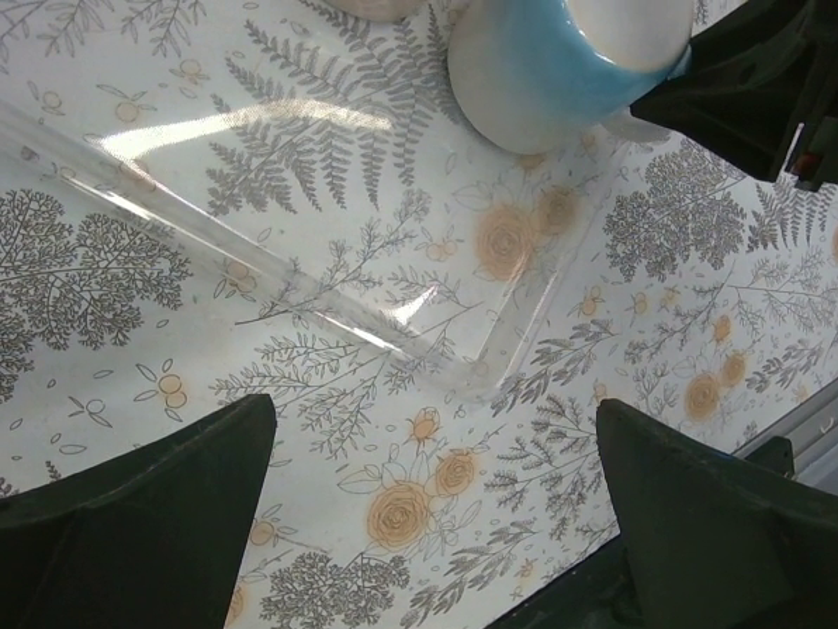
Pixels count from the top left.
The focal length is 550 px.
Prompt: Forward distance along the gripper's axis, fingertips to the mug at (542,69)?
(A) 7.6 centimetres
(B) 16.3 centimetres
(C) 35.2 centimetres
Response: (B) 16.3 centimetres

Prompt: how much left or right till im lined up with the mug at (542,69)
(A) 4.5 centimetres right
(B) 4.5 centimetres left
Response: (A) 4.5 centimetres right

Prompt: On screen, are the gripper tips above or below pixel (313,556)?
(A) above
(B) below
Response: (A) above

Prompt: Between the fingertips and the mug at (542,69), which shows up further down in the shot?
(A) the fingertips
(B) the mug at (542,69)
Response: (A) the fingertips

